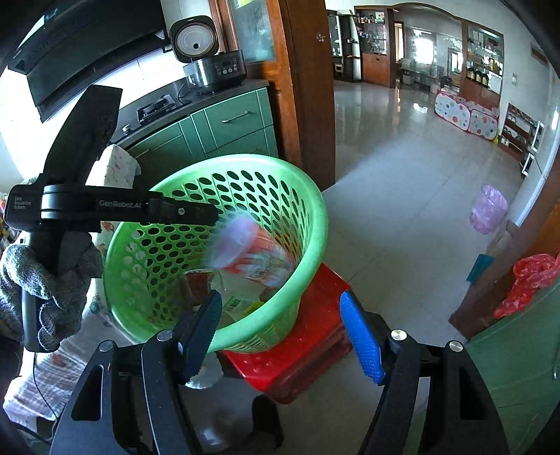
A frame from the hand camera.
- Please determine whether the spot at 371,69 is closer to the camera than the spot at 370,198. Write 1 for yes and 0 for no.
- 0
- Distance, the spot at 355,81 to the red stool at 297,357? If it isn't there, say "unknown".
- about 213.1 in
- How far from the camera would you say the spot at 282,335 is?
- about 12.6 in
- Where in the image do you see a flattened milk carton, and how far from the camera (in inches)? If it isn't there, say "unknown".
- unknown
